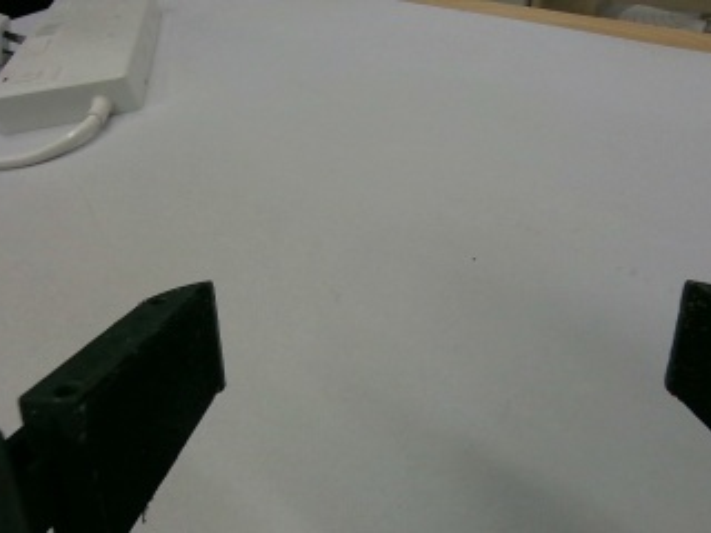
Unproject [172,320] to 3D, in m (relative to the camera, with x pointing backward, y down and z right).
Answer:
(-0.078, 0.009, -0.028)

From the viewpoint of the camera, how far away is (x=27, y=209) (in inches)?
10.46

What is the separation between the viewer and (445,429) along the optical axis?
5.81 inches

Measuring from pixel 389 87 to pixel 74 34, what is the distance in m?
0.253

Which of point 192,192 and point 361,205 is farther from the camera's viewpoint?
point 192,192

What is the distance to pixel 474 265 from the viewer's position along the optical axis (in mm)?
196

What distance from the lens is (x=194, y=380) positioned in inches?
3.30

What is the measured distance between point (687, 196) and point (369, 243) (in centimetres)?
14.8

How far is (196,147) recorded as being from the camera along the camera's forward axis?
292 millimetres

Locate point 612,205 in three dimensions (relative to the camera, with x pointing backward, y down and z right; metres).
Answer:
(-0.210, -0.028, 0.117)

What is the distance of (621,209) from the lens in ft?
0.682

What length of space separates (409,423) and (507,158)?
0.156 meters

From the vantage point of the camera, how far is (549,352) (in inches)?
6.37

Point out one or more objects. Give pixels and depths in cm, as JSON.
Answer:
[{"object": "strip", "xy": [72, 52], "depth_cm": 35.9}]

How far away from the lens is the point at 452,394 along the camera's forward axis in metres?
0.156

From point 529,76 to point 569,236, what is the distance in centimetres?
15.9

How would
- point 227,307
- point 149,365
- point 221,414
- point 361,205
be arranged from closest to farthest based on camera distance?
point 149,365
point 221,414
point 227,307
point 361,205

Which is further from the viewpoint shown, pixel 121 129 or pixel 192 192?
pixel 121 129
